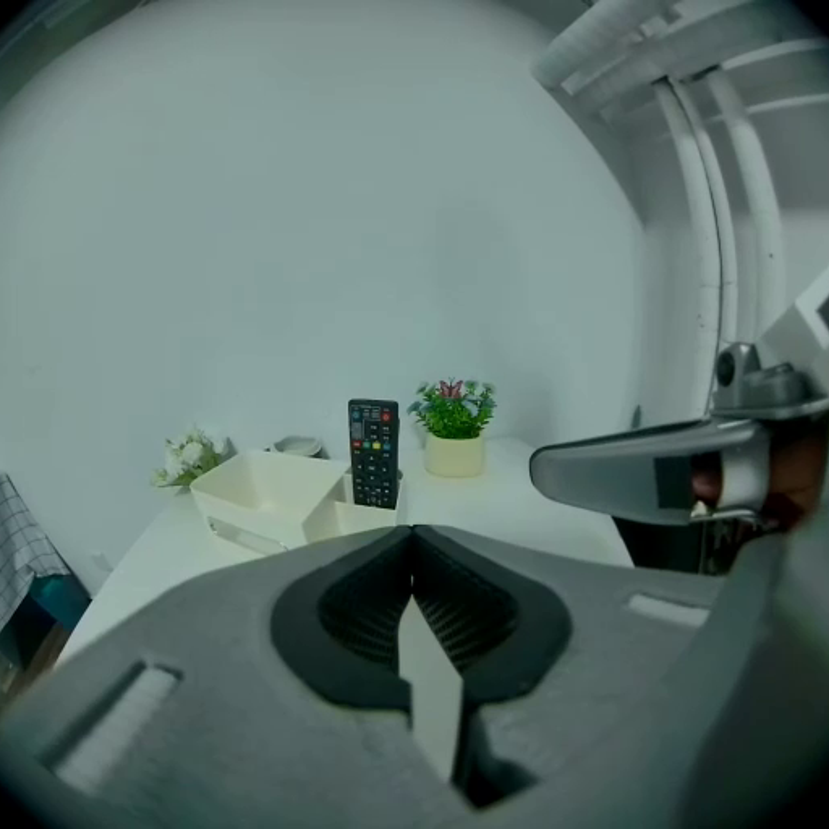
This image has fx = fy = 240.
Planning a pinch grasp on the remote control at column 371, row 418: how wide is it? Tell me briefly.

47 mm

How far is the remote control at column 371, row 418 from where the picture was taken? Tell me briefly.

Maybe 233 mm.

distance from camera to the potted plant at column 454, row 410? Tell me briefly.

Approximately 449 mm.

